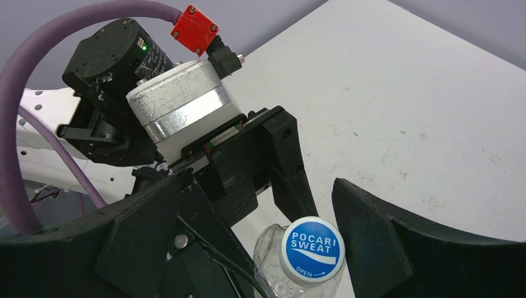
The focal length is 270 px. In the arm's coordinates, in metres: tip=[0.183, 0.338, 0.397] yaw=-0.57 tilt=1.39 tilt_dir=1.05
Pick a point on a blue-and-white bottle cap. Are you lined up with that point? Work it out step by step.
Blue-and-white bottle cap: at (312, 248)
Going straight down, the gripper lands at: (313, 263)
Error right in the image ~ 0.027 m
Error up in the image ~ -0.037 m (as if seen from straight overhead; perspective puts the point's pixel above the landing spot)
Image right, in the arm's axes = (cos(yaw), sin(yaw)) = (cos(-0.57), sin(-0.57)) = (0.842, -0.540)
Image up, in the arm's axes = (-sin(yaw), cos(yaw)) = (0.540, 0.842)
Move = error right * image right + error up * image up = 0.027 * (0.842, -0.540) + (-0.037) * (0.540, 0.842) = (0.003, -0.046) m
New position = tip + move = (0.183, 0.338) + (0.003, -0.046) = (0.186, 0.292) m
Distance to move = sqrt(0.003**2 + (-0.046)**2) = 0.046 m
Lined up (within 0.02 m)? 0.046 >= 0.02, so no
